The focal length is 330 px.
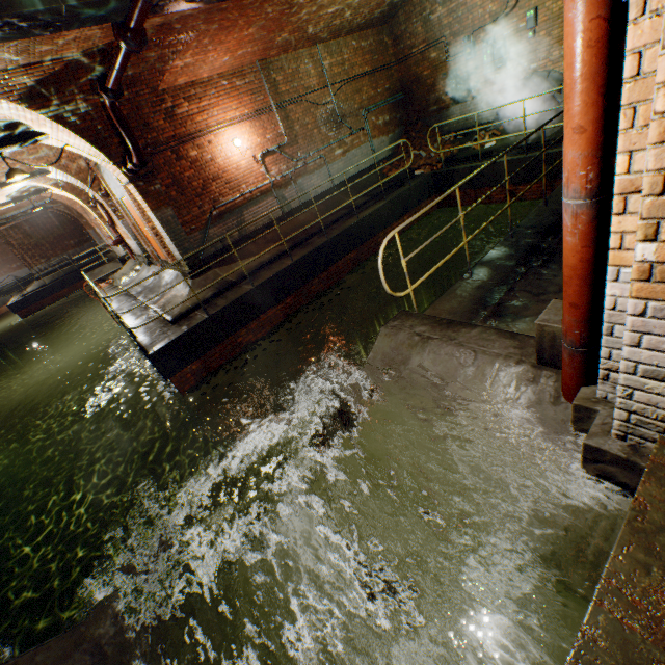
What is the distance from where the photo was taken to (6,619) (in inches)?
356

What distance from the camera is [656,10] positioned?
1197 mm

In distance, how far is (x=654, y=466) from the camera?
1709 mm

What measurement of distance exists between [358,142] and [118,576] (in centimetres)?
1518

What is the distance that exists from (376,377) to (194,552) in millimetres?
2393

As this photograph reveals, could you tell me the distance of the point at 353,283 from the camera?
9.95 m

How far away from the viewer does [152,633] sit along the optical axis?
2.47m

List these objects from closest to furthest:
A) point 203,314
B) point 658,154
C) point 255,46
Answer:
point 658,154 → point 203,314 → point 255,46

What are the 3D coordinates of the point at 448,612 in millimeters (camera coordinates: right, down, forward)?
(733, 1772, 2104)

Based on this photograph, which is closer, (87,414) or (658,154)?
(658,154)

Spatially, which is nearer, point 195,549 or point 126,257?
point 195,549

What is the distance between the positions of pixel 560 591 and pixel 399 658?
1050mm

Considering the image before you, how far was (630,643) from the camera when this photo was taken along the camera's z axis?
127 cm

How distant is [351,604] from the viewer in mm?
2316

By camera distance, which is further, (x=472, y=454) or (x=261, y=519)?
(x=261, y=519)

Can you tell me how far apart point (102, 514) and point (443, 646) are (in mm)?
13201

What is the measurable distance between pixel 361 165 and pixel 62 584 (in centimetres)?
1586

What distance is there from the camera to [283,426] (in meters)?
9.42

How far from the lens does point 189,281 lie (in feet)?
29.6

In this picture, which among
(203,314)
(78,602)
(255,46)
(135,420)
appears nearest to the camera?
(203,314)

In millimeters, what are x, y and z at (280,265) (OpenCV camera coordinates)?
(-1356, -1732, 8594)

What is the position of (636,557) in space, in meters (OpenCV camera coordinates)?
(1.33, 0.99, 1.46)

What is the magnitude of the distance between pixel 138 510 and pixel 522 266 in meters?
12.6
